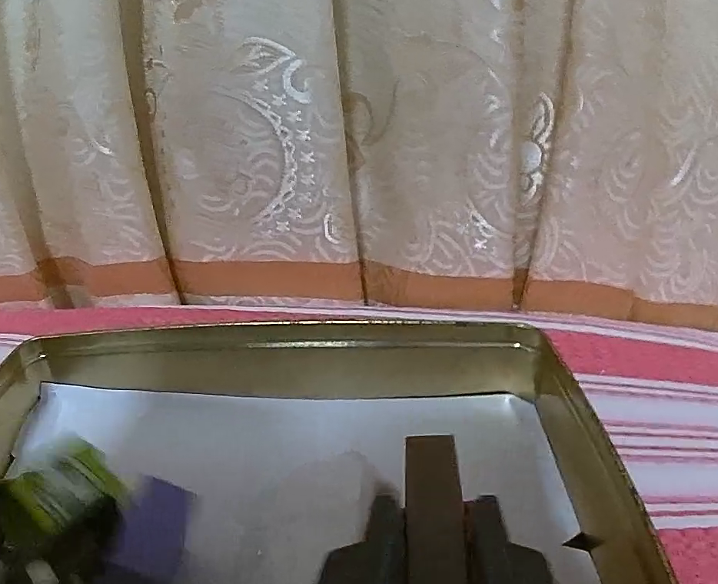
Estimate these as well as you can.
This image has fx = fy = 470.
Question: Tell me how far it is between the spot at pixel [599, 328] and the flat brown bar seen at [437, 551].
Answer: 27.6 cm

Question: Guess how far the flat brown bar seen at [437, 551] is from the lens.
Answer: 9.5 cm

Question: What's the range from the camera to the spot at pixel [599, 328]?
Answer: 31.6 cm

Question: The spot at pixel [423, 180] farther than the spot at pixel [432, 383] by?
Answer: 8.0 cm

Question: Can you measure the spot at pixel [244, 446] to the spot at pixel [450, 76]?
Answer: 24.4 cm

